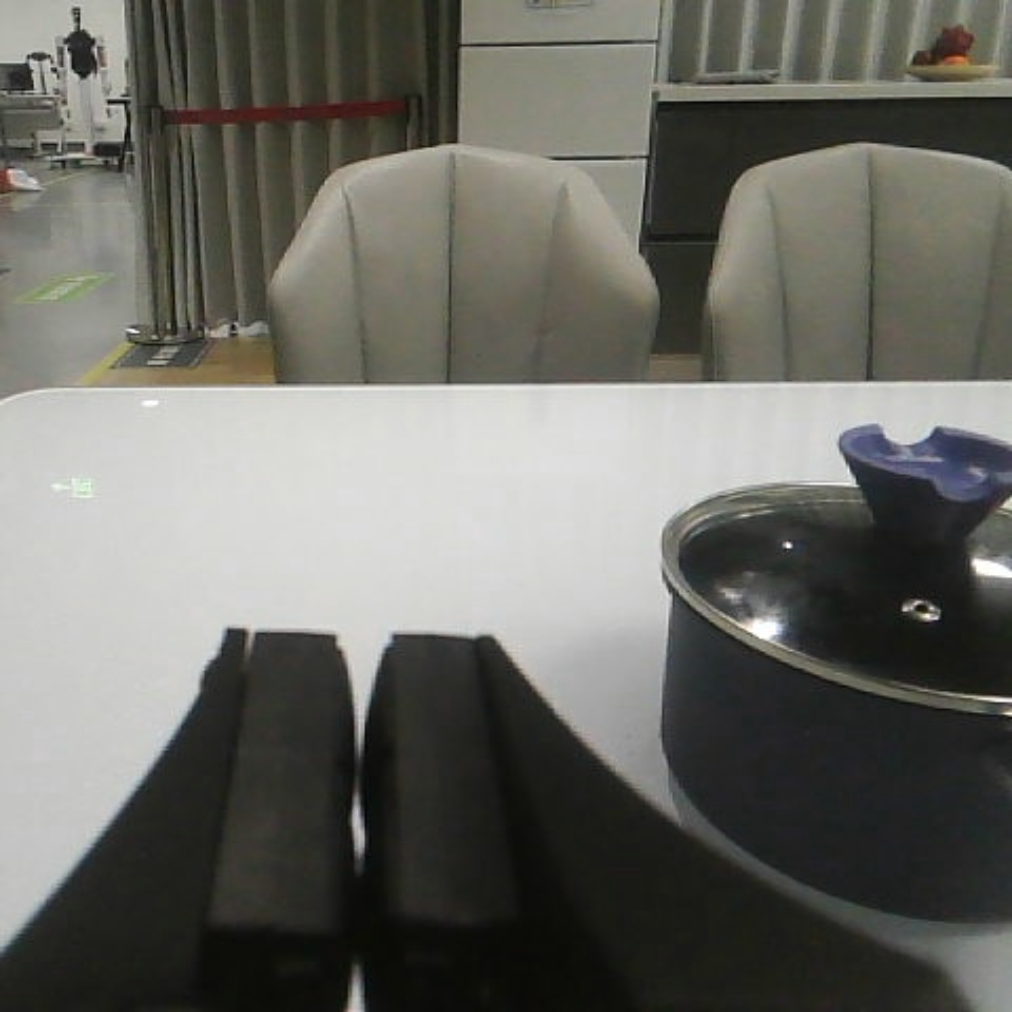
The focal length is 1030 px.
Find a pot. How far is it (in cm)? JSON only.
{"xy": [857, 694], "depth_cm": 31.2}
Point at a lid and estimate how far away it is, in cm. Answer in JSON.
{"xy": [958, 595], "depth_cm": 33.7}
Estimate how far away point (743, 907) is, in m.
0.072
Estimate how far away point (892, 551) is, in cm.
36.0
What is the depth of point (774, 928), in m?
0.070
